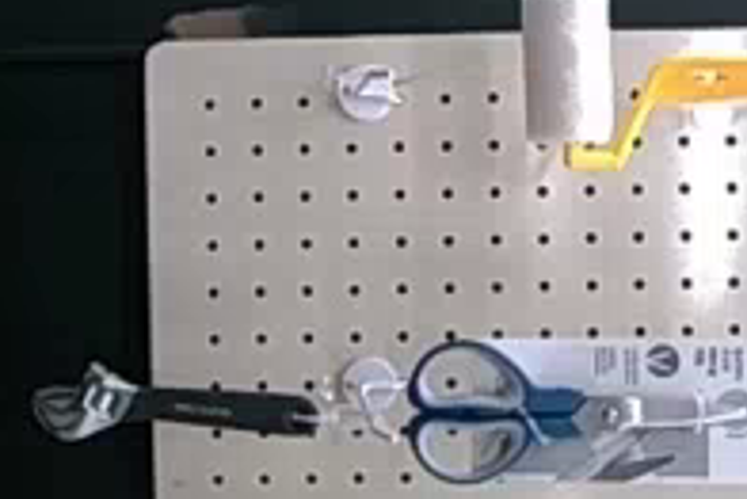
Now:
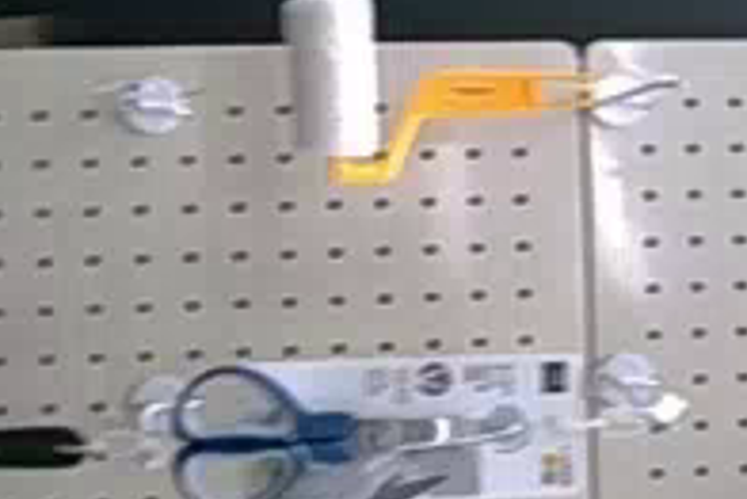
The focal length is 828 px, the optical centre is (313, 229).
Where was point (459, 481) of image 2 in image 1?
[687, 463]
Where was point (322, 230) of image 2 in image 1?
[535, 215]
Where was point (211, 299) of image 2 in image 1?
[424, 282]
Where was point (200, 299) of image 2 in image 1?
[413, 282]
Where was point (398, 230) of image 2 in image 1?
[611, 216]
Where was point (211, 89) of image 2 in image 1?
[422, 77]
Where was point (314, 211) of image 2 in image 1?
[527, 197]
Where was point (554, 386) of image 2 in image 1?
out of view
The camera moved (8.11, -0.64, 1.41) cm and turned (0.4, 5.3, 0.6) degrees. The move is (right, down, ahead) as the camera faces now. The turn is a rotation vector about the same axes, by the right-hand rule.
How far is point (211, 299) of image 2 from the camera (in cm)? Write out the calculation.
Same point in image 1: (424, 282)
Lens distortion: small
Corrected for the turn = (424, 282) rotated by (-0.4, -5.3, -0.6) degrees = (347, 287)
Parallax in x = 347 − 211 = 136 px
Pixels from centre = 347 − 313 = 34 px
Depth = (focal length × move right − pixels from centre × move ahead) / parallax = (828 × 8.11 − 34 × 1.41) / 136 = (6715.08 − 47.94) / 136 = 6667.14 / 136 = 49.0 cm
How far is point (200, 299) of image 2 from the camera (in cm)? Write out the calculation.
Same point in image 1: (413, 282)
Lens distortion: small
Corrected for the turn = (413, 282) rotated by (-0.4, -5.3, -0.6) degrees = (337, 287)
Parallax in x = 337 − 200 = 137 px
Pixels from centre = 337 − 313 = 24 px
Depth = (focal length × move right − pixels from centre × move ahead) / parallax = (828 × 8.11 − 24 × 1.41) / 137 = (6715.08 − 33.84) / 137 = 6681.24 / 137 = 48.8 cm
